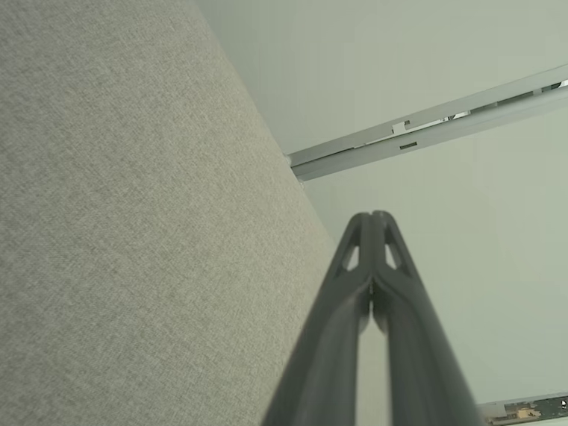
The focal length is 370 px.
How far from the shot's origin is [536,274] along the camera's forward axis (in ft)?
2.403

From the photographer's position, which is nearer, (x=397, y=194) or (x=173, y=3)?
(x=173, y=3)

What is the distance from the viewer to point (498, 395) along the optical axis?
99.5cm

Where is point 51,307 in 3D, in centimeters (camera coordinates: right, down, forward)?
(-9.9, 4.1, 17.7)

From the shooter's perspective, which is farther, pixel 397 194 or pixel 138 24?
pixel 397 194

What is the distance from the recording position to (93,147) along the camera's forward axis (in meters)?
0.211

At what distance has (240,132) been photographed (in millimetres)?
358

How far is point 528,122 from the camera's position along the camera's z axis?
565 mm

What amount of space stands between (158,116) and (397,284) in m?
0.228

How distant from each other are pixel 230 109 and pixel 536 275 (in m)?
0.764

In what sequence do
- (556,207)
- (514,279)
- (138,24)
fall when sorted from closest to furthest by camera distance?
(138,24)
(556,207)
(514,279)

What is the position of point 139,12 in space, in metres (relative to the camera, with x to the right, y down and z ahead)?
(-0.100, -0.141, 0.271)

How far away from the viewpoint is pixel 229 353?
0.863ft

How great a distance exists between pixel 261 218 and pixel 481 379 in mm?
995

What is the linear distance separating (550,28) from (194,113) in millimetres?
560

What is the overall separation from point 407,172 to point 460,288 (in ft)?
1.126

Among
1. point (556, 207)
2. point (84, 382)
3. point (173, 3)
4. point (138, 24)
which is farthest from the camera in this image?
point (556, 207)

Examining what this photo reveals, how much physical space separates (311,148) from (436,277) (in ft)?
1.403

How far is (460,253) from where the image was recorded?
0.765 meters

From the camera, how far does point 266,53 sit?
64.8 centimetres

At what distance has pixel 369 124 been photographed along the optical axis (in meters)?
0.675

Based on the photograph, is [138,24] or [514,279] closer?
[138,24]

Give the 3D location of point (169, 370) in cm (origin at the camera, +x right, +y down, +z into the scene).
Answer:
(-6.3, 8.8, 22.0)
